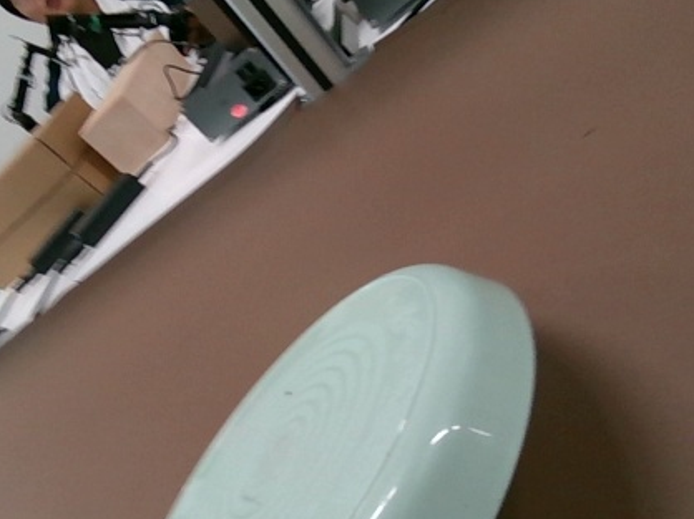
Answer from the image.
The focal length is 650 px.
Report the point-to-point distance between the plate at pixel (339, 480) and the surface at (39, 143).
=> Just about 88.0 centimeters.
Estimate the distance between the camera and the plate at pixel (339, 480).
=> About 16.5 centimeters.
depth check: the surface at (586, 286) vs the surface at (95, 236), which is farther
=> the surface at (95, 236)
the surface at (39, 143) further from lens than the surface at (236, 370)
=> yes
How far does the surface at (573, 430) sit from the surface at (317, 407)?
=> I get 7.9 centimeters.
